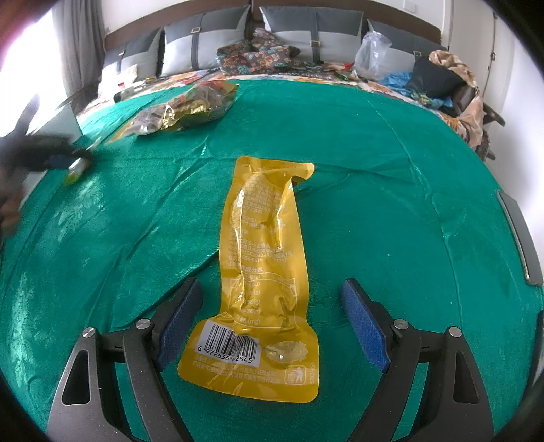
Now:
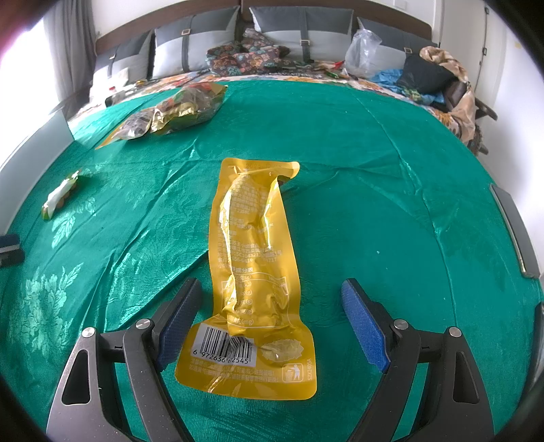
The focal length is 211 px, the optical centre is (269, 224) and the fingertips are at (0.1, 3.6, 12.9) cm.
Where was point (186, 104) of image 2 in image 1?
[199, 101]
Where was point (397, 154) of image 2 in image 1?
[408, 158]
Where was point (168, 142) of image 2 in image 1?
[178, 139]
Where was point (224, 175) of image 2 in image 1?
[238, 174]
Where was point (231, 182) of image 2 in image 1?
[244, 181]
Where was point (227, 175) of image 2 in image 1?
[241, 173]
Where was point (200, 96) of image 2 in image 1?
[212, 93]
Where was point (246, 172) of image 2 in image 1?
[260, 171]
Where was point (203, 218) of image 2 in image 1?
[215, 216]
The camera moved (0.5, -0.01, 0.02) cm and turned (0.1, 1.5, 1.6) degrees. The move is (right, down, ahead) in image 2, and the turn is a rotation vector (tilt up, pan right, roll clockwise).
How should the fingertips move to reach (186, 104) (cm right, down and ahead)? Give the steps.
In image 1: (199, 101)
Lens distortion: too large to triangulate
Depth ≈ 21.5 cm
Right of the camera ≈ -10.2 cm
Down from the camera ≈ -14.9 cm
Offset = (right, down, depth) - fingertips = (-10.2, -14.9, 21.5) - (0.1, 3.6, 12.9) = (-10.3, -18.5, 8.6) cm
Between the fingers? no
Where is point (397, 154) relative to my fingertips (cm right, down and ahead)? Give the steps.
In image 1: (408, 158)
Lens distortion: too large to triangulate
Depth ≈ 21.0 cm
Right of the camera ≈ 15.6 cm
Down from the camera ≈ -8.5 cm
Offset = (right, down, depth) - fingertips = (15.6, -8.5, 21.0) - (0.1, 3.6, 12.9) = (15.5, -12.1, 8.1) cm
Between the fingers? no
